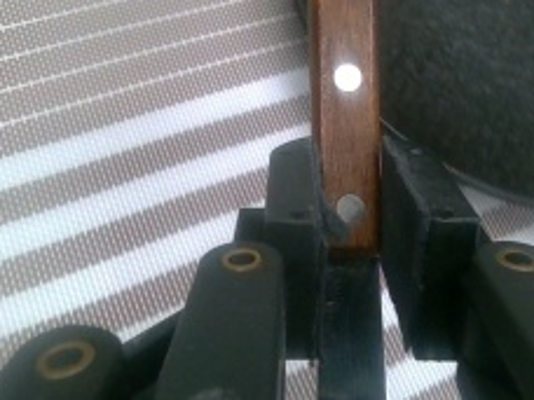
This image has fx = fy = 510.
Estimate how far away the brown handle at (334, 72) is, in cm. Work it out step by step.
Real span ≈ 1.3 cm
Endpoints: (311, 73), (378, 71)
Apparent span = √((378 − 311)² + (73 − 71)²) = 67 px
Depth = focal length × real span ÷ apparent span = 510 × 1.3 ÷ 67 = 9.9 cm
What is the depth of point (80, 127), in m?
0.18
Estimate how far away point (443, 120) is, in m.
0.19
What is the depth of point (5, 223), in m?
0.16
